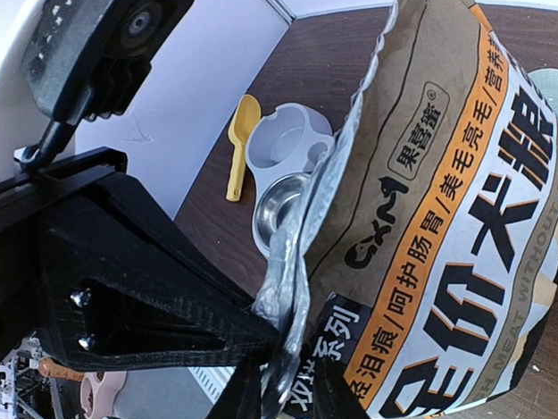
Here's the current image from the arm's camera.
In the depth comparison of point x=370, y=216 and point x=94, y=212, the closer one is point x=94, y=212.
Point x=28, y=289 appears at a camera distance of 7.1cm.
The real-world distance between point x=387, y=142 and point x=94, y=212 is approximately 10.8cm.
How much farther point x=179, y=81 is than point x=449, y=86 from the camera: 55.5cm.
